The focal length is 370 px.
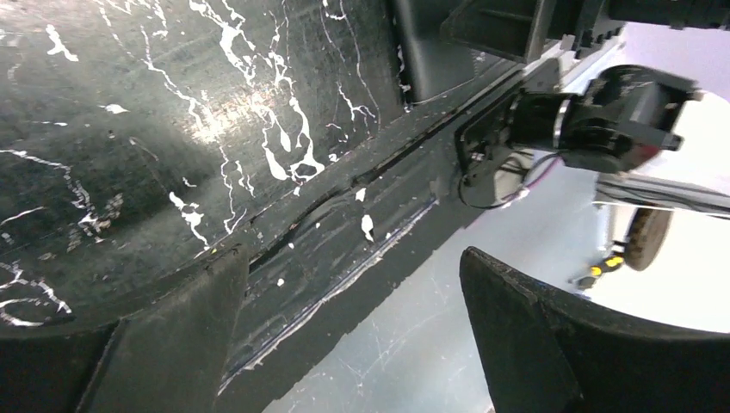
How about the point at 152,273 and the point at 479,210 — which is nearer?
the point at 152,273

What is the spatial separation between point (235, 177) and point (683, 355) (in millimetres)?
232

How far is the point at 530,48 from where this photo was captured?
220 mm

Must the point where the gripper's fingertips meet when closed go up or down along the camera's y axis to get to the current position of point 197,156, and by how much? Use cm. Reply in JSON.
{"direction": "up", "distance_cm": 5.0}

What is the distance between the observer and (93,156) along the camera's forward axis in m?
0.191

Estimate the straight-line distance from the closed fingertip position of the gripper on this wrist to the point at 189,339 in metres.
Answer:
0.068

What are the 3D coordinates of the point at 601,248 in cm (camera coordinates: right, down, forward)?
(50.4, 7.9, 76.4)

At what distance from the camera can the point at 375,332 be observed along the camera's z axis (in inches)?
14.73

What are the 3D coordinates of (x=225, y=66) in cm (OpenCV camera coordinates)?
(-7.9, -8.5, 21.9)

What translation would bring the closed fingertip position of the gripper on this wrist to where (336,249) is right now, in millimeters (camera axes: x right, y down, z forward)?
(-16, 16, 167)

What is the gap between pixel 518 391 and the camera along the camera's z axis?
9.6 cm

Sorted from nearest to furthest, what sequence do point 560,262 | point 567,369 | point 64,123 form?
1. point 567,369
2. point 64,123
3. point 560,262

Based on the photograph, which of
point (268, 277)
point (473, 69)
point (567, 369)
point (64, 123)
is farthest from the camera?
point (473, 69)

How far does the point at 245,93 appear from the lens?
0.758 ft

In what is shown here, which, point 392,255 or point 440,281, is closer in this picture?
point 392,255

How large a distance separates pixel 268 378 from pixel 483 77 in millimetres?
345

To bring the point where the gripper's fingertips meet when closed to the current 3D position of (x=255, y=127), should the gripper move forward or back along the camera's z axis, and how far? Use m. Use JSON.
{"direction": "forward", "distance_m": 0.092}

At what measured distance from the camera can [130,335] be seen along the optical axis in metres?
0.074

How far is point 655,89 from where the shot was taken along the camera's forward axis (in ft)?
1.003

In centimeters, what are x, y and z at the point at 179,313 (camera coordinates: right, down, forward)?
(-4.6, 2.6, 9.4)

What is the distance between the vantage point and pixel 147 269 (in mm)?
222

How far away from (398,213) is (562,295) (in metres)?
0.259

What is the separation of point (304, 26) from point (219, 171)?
11.0cm

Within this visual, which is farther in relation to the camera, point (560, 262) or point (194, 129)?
point (560, 262)

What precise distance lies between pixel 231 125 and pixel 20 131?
3.93 inches

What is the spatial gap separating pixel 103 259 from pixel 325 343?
19.3cm

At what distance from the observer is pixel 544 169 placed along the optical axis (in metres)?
0.510
